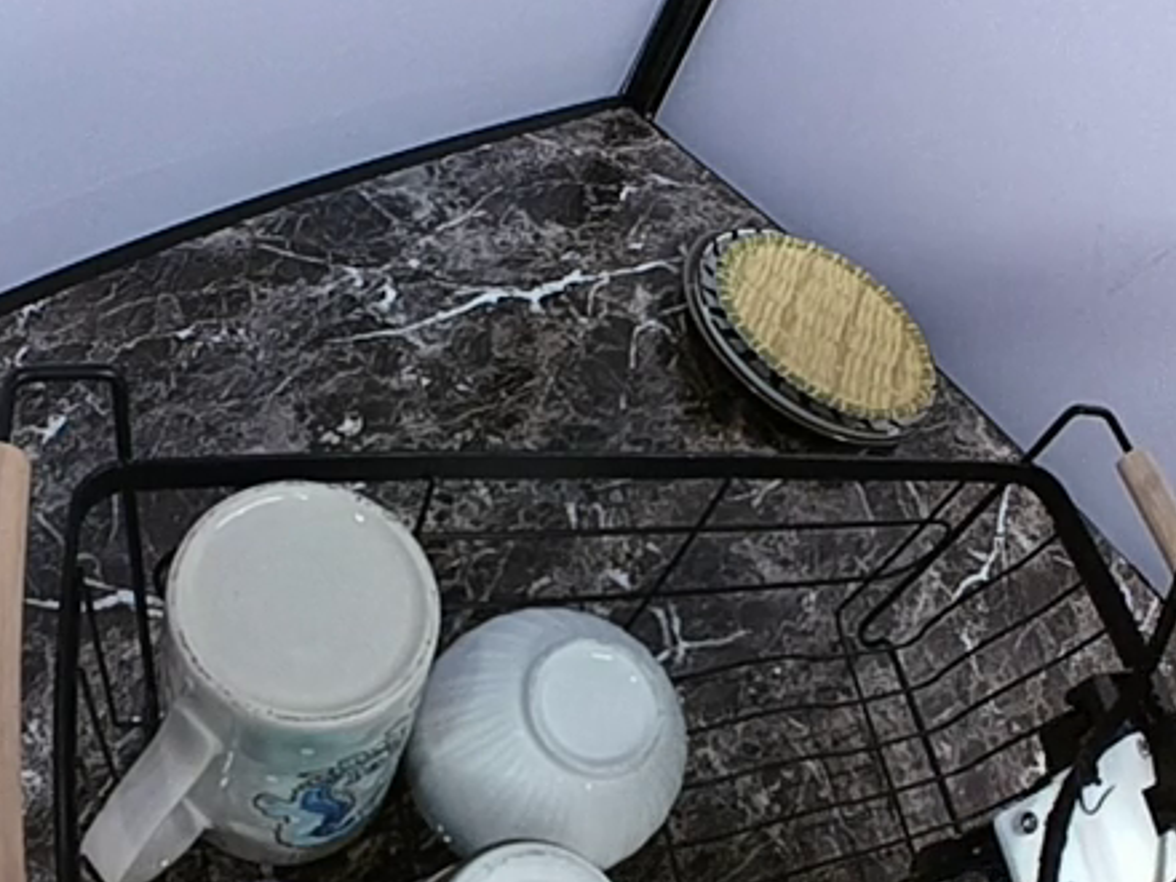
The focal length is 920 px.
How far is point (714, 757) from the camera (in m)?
0.431
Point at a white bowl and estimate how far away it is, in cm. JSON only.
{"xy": [549, 728], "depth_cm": 32.0}
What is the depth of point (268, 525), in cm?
24.7
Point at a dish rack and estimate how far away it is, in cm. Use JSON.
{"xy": [875, 629], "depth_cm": 51.4}
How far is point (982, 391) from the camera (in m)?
0.759
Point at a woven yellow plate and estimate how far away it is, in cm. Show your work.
Location: (821, 322)
Edge pixels: (727, 251), (928, 402)
Size in the image = sqrt((928 - 727)**2 + (402 - 251)**2) = 251 px
Physical size ~ 17.7 cm
Depth = focal length * physical size / size in the image = 920 * 17.7 / 251 = 64.9 cm
